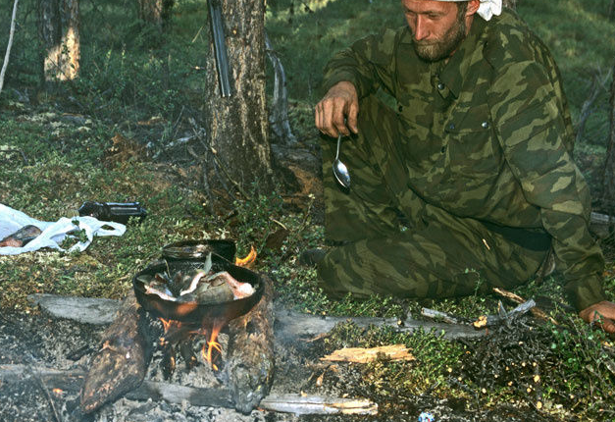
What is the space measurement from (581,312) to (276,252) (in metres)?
2.21

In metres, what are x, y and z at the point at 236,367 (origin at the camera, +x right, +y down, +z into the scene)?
(-0.31, 0.68, 2.91)

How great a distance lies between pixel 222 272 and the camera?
3260 mm

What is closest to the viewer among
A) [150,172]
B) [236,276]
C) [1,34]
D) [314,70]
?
[236,276]

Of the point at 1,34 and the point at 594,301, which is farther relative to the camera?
the point at 1,34

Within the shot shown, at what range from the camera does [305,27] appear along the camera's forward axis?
21.0 m

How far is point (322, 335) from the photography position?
3614 millimetres

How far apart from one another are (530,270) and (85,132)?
5.13 meters

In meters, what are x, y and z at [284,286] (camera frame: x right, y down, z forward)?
(-0.15, 0.49, 4.38)

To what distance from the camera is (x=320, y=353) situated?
3.47 m

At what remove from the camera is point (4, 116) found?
819cm

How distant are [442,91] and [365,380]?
5.88ft

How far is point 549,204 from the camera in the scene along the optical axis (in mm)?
3385

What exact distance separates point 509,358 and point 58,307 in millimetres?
2488

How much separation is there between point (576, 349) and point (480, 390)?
56 centimetres

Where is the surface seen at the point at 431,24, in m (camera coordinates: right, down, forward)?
(0.69, -1.04, 3.71)

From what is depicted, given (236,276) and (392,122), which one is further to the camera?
(392,122)

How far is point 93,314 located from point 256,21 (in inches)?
105

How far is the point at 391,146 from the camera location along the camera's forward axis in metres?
4.36

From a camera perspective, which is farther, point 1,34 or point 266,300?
point 1,34

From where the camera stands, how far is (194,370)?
10.4 ft

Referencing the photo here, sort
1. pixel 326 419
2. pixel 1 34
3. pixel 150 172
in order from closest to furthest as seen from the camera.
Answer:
pixel 326 419 < pixel 150 172 < pixel 1 34

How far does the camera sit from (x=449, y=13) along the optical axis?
144 inches
